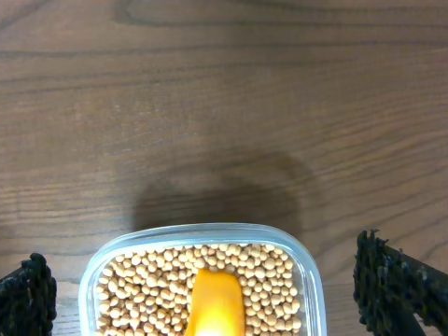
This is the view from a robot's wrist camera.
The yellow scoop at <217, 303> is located 11 cm from the end effector's fingertips.
